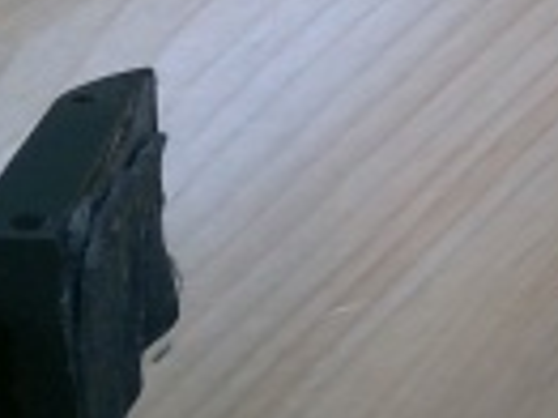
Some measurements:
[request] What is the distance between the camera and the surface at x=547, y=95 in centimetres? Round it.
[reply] 19 cm.
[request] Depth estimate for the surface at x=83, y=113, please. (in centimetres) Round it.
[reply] 9 cm.
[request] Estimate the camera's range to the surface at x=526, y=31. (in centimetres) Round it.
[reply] 19 cm.
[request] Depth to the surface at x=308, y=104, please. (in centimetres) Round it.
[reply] 18 cm.
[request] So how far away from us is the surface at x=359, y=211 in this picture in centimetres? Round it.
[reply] 17 cm.
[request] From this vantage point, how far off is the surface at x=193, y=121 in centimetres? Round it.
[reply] 17 cm.
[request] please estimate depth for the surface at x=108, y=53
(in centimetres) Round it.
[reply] 17 cm.
